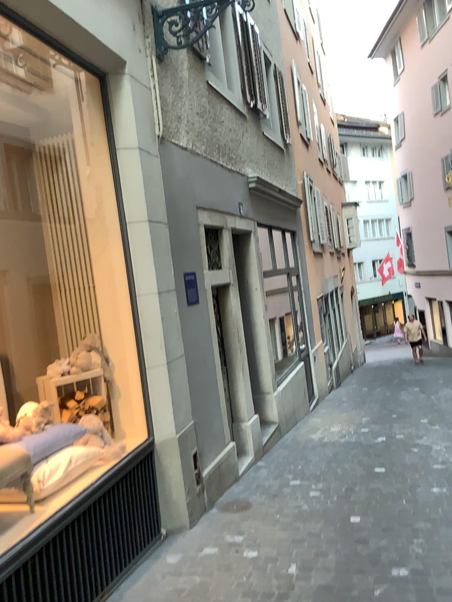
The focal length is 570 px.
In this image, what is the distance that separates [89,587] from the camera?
320cm

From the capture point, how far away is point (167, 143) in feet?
15.4

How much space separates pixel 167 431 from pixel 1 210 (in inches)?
81.2

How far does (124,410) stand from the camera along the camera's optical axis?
4.19 metres

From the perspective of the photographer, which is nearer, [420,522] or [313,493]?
[420,522]

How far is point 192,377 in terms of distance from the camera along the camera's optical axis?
4878 millimetres

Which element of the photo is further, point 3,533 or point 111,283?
point 111,283

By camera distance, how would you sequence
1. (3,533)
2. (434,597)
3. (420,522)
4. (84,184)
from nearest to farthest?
(3,533)
(434,597)
(420,522)
(84,184)

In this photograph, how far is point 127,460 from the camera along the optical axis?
3.70 meters

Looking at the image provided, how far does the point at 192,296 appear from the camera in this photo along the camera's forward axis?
16.0ft

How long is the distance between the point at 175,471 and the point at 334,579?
1.45m

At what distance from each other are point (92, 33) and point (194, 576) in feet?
11.1

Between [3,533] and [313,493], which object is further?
[313,493]

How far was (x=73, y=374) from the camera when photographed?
13.2 feet

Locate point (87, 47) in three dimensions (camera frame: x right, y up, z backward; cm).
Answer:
(-89, 163, -365)

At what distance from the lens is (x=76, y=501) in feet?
10.1

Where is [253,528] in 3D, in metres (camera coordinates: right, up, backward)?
(0.20, -1.60, -4.06)

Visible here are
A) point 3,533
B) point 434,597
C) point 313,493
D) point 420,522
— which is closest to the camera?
point 3,533

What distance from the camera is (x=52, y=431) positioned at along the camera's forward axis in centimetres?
340

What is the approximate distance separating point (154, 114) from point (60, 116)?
73 centimetres

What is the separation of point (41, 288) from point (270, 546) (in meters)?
2.64

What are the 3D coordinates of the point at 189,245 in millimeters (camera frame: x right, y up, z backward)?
(-308, 464, -4812)

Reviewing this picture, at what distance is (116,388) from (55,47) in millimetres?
2328
